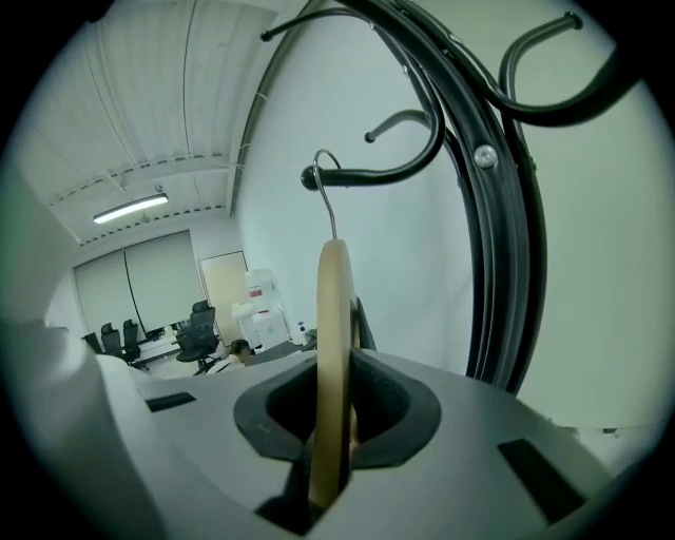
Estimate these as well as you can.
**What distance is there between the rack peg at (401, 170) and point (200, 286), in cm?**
Looks like 405 cm.

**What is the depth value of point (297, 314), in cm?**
It's roughly 120 cm from the lens.

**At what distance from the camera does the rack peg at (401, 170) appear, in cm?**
Around 9 cm.

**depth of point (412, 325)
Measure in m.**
About 0.43 m from the camera.

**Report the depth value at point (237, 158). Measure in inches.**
The depth is 59 in.

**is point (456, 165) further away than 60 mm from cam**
Yep.

